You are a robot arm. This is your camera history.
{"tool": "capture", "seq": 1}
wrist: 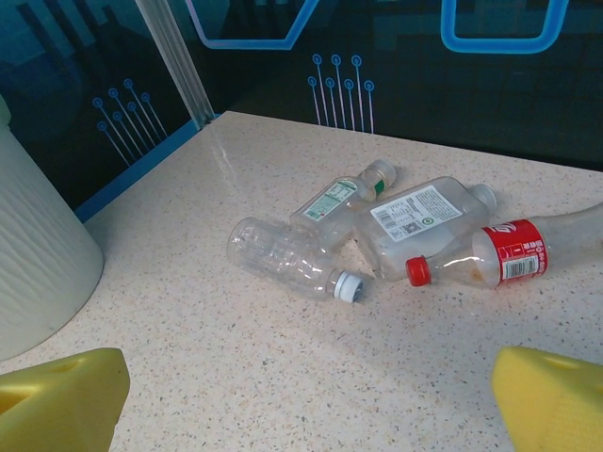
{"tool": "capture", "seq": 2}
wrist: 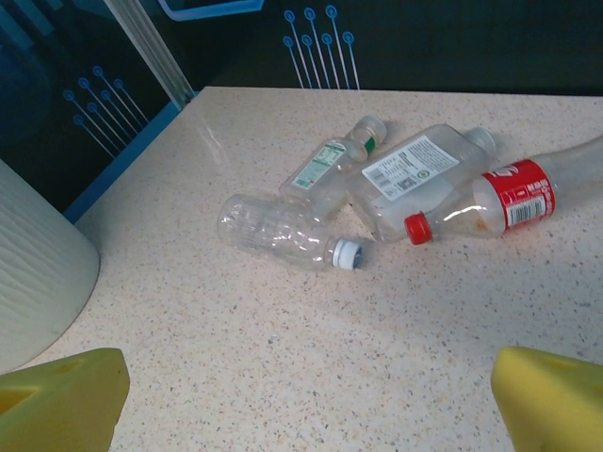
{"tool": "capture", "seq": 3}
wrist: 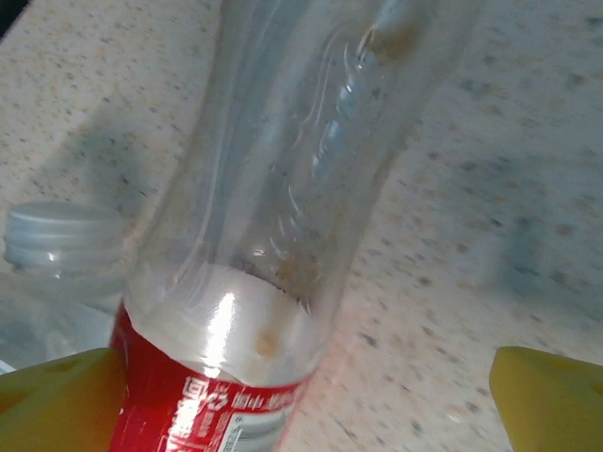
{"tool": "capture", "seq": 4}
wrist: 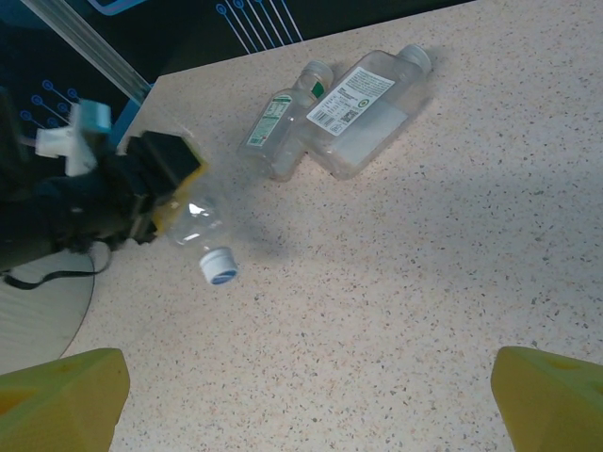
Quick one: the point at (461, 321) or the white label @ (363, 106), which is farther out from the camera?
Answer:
the white label @ (363, 106)
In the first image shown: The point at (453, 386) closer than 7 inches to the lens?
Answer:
no
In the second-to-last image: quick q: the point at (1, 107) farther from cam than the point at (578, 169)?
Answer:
yes
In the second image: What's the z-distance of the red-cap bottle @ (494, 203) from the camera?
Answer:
12.9 inches
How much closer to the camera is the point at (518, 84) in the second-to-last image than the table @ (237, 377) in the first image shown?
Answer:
11.0 inches
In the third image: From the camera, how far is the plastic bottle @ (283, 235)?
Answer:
5.5 inches
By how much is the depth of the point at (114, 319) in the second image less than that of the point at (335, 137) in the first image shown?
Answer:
7.6 inches
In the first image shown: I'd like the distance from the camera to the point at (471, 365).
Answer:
13.4 inches
